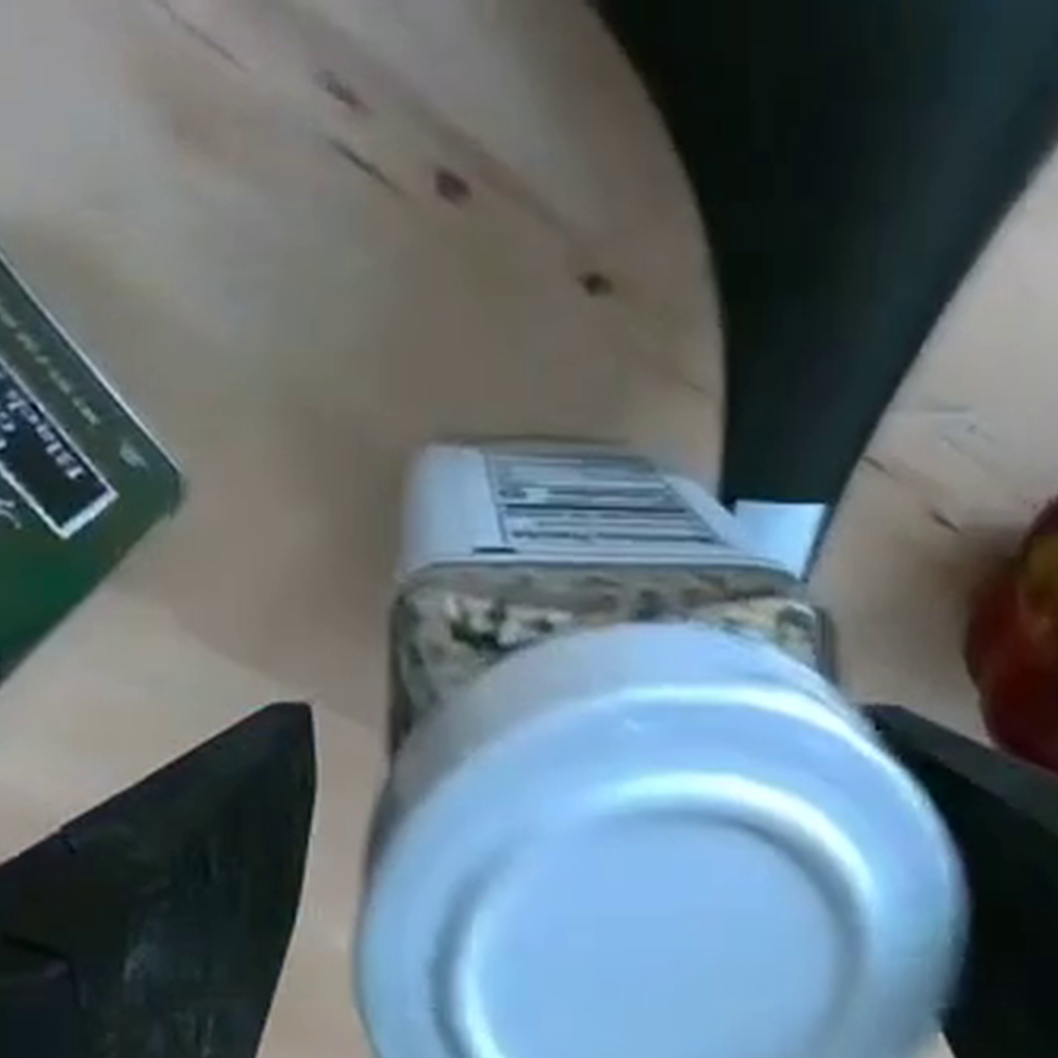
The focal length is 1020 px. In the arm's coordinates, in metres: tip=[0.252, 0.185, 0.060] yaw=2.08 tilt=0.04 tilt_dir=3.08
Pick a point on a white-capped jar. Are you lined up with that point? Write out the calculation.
White-capped jar: pixel (647, 820)
Spot straight below the gripper: (590, 745)
Error right in the picture ≈ -0.001 m
Error up in the picture ≈ 0.017 m (as if seen from straight overhead; perspective puts the point's pixel below the landing spot)
Picture right, in the arm's axes = (cos(yaw), sin(yaw)) = (cos(2.08), sin(2.08)) = (-0.487, 0.873)
Picture up, in the arm's axes = (-sin(yaw), cos(yaw)) = (-0.873, -0.487)
Move = error right × picture right + error up × picture up = -0.001 × (-0.487, 0.873) + 0.017 × (-0.873, -0.487) = (-0.014, -0.009) m
Target = tip + move = (0.252, 0.185) + (-0.014, -0.009) = (0.238, 0.176) m
Distance to move = √((-0.014)² + (-0.009)²) = 0.017 m
Lined up (within 0.02 m)? 0.017 < 0.02, so yes
